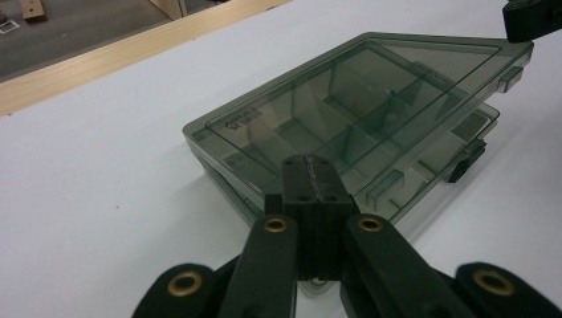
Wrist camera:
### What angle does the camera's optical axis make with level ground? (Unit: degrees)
~53°

